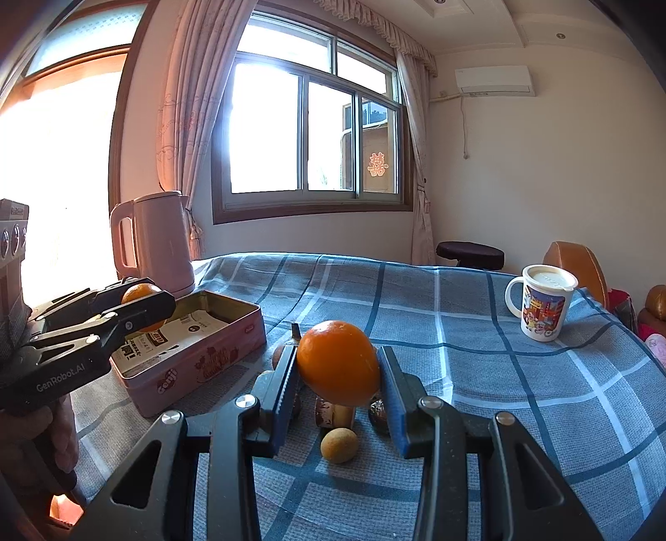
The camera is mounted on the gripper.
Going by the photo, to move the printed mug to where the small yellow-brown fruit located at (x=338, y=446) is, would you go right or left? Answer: left
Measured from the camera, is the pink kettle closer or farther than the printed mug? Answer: farther
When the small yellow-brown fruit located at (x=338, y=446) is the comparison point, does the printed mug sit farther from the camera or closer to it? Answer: farther
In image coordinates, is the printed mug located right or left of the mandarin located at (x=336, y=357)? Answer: right
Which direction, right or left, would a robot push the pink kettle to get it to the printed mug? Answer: right
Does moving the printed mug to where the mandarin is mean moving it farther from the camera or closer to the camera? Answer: closer
